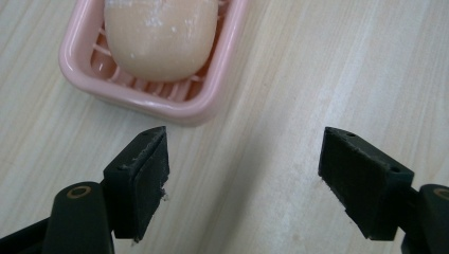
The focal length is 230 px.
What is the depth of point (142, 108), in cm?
11.8
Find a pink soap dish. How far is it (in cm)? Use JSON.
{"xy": [191, 108], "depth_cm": 11.4}
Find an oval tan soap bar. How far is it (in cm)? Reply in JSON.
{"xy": [161, 30], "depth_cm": 10.5}
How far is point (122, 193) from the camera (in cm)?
6.6
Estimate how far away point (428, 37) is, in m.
0.157
